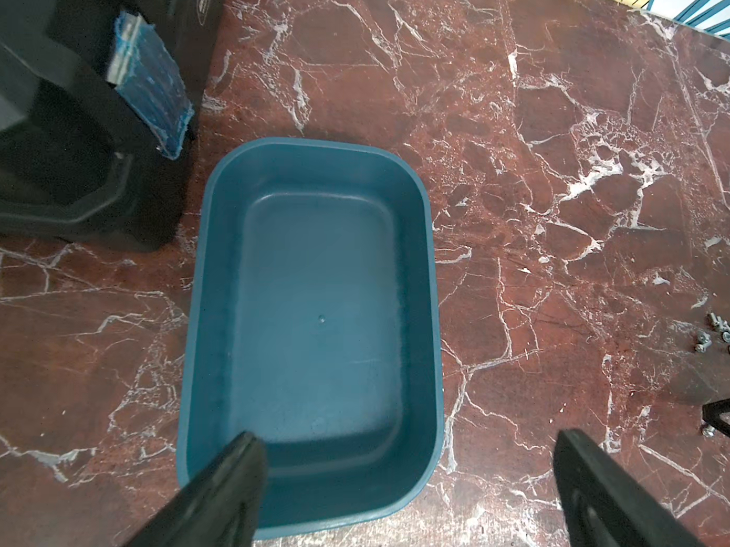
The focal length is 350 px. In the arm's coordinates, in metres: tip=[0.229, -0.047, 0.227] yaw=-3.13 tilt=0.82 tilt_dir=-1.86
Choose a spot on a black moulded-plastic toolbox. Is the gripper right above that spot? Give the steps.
Black moulded-plastic toolbox: at (33, 155)
Spot straight below the gripper: (329, 391)
Error right in the image: about -0.143 m
Error up in the image: about 0.098 m
Image right, in the arm's axes = (cos(yaw), sin(yaw)) = (cos(-3.13), sin(-3.13)) = (-1.000, -0.012)
Image up, in the arm's axes = (-sin(yaw), cos(yaw)) = (0.012, -1.000)
Move = error right * image right + error up * image up = -0.143 * (-1.000, -0.012) + 0.098 * (0.012, -1.000) = (0.144, -0.096) m
Target = tip + move = (0.229, -0.047) + (0.144, -0.096) = (0.373, -0.143) m
Length of the move = sqrt(0.144^2 + (-0.096)^2) = 0.173 m
Lined up (within 0.02 m)? 0.173 >= 0.02, so no
